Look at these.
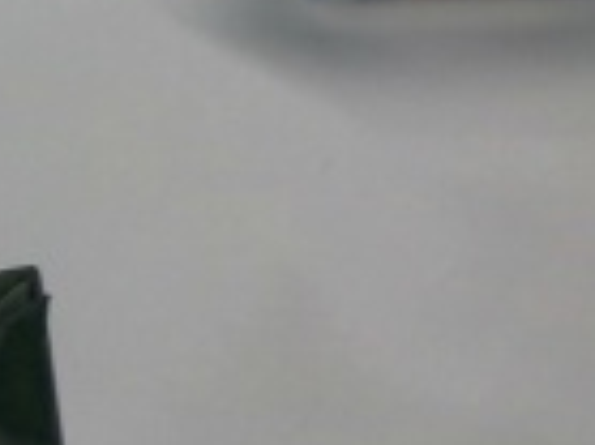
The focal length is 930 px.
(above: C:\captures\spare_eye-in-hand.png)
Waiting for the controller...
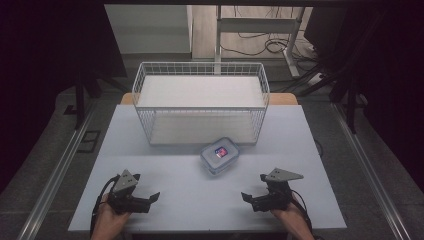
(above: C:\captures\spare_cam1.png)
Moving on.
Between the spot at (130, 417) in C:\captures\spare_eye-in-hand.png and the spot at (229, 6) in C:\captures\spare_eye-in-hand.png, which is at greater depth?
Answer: The spot at (229, 6) in C:\captures\spare_eye-in-hand.png.
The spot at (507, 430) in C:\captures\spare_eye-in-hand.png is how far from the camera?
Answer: 6 inches.
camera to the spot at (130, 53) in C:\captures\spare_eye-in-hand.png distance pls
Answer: 9 inches.
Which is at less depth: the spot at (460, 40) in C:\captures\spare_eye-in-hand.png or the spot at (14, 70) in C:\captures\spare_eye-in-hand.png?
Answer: The spot at (460, 40) in C:\captures\spare_eye-in-hand.png.
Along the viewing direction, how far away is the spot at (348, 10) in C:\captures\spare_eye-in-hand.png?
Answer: 8 inches.
